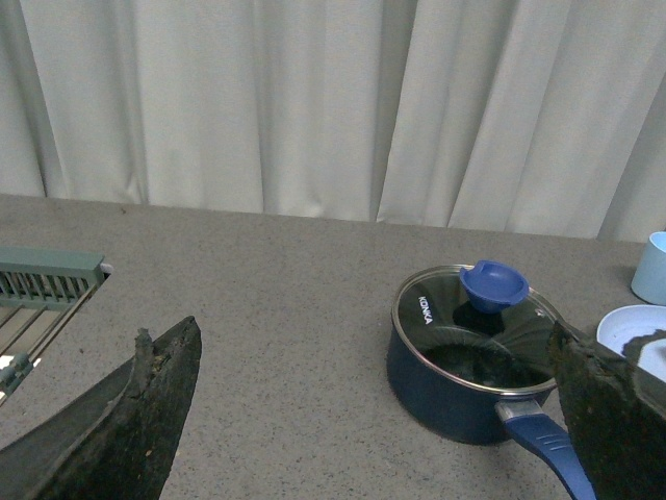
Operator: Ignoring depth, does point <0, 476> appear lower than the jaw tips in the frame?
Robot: yes
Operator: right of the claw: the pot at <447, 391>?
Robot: yes
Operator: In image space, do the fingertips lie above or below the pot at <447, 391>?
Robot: above
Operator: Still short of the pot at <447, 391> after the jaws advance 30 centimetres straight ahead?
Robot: no
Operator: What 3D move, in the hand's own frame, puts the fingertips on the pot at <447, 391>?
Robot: right by 8.8 centimetres, then down by 20.7 centimetres, then forward by 16.8 centimetres
